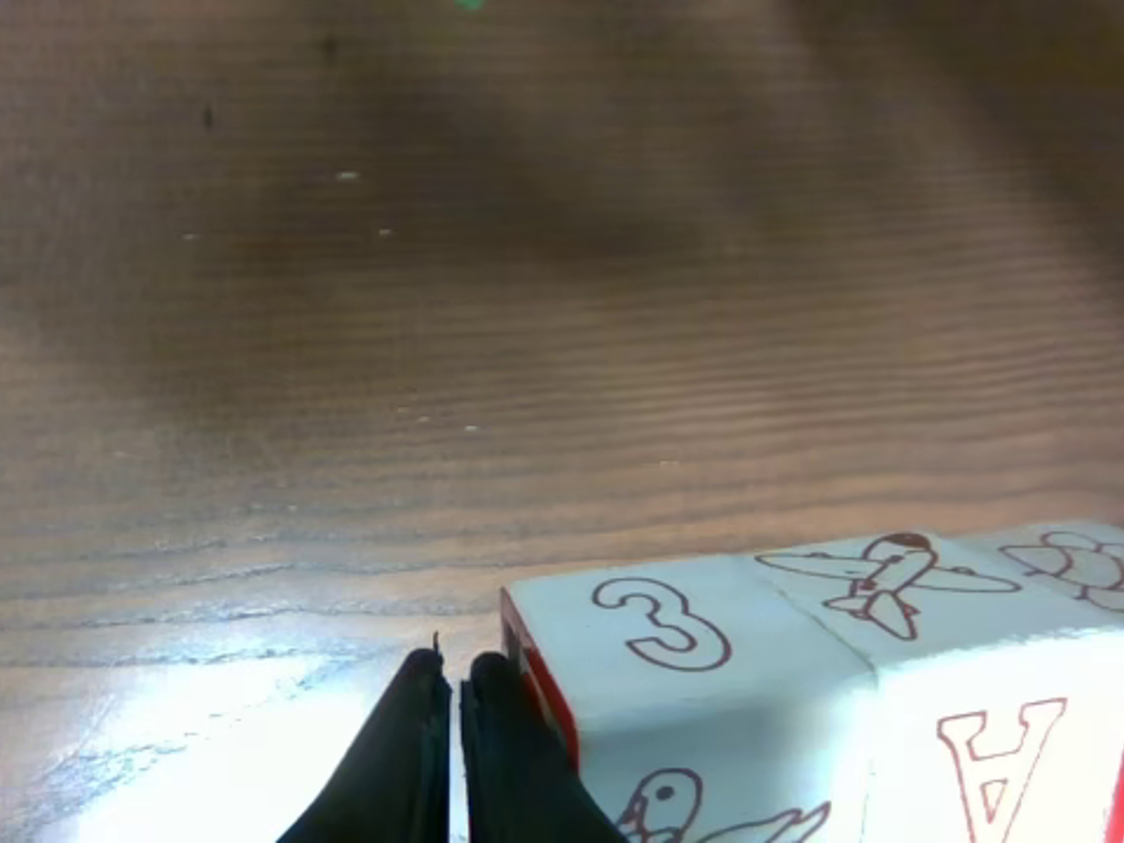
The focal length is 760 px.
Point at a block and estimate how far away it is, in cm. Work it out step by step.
Position in the image: (706, 698)
Endpoints: (539, 700), (874, 700)
Span in the image = 874 − 539 = 335 px
Real span ≈ 3.5 cm
Distance = focal length × real span / span in the image = 760 × 3.5 / 335 = 7.9 cm
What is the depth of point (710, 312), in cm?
22.8
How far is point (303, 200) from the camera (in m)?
0.20
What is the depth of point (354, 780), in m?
0.06
